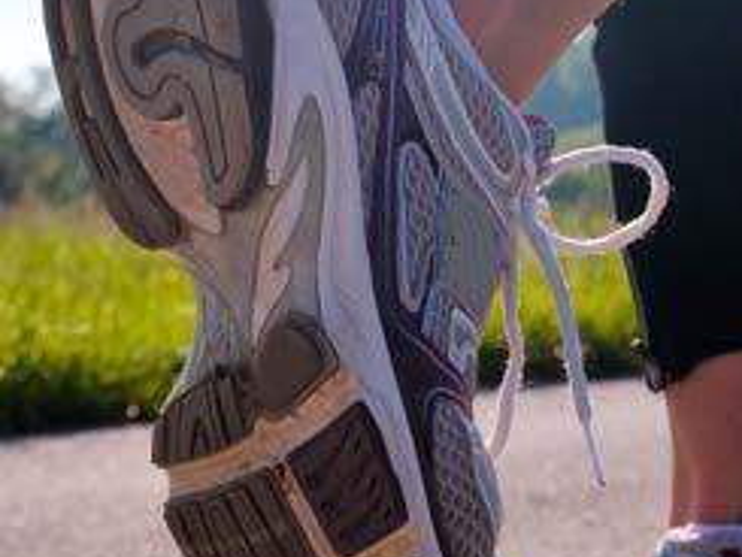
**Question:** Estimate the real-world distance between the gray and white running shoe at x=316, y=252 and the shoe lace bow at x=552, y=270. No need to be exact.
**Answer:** 4 inches

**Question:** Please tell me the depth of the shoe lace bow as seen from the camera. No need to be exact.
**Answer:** 33 inches

